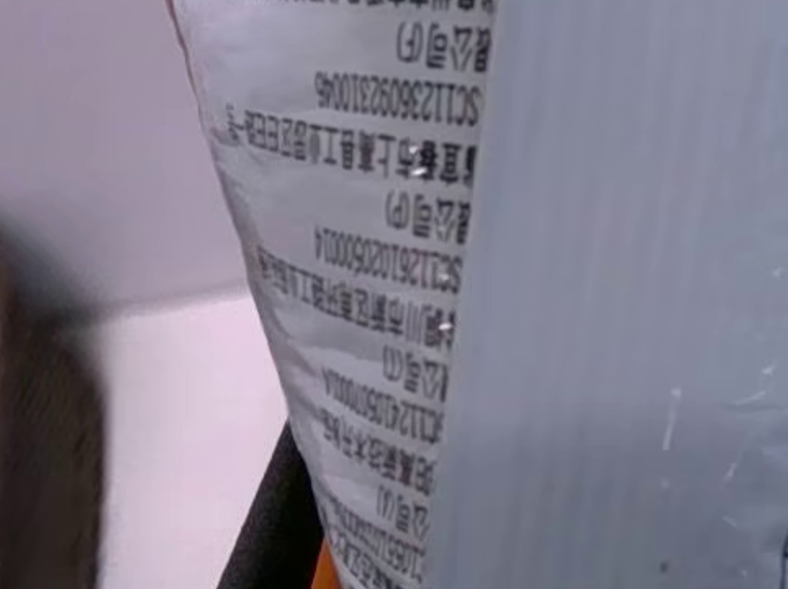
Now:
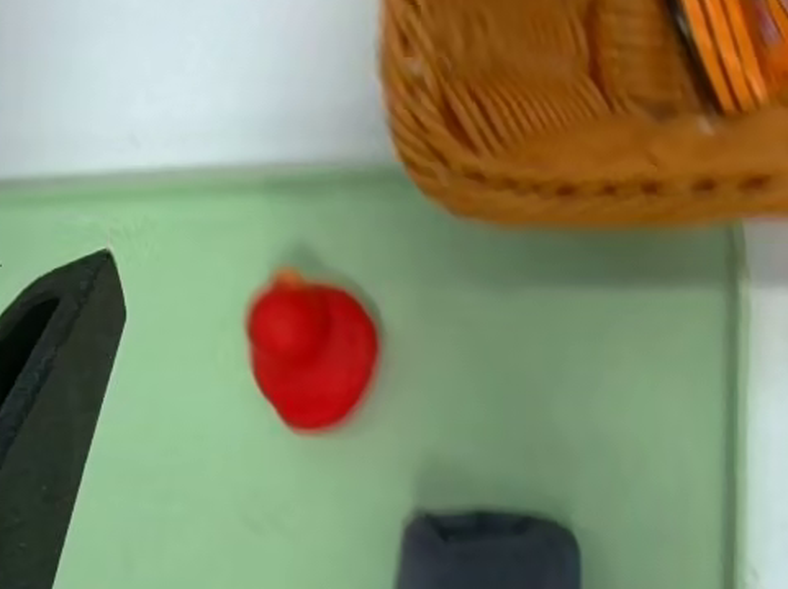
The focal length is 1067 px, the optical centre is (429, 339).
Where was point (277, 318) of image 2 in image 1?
out of view
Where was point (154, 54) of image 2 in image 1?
hidden
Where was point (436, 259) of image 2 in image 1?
out of view
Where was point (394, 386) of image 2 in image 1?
out of view
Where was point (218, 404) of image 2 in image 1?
out of view
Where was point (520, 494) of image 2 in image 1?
out of view
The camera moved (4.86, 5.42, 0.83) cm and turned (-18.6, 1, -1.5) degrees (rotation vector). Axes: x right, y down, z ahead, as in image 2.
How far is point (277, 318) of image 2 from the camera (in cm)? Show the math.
In image 1: out of view, so can't triangulate
Depth by eye ≈ 34.4 cm
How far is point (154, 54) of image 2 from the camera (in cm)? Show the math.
In image 1: hidden, so can't triangulate
Depth by eye ≈ 41.5 cm
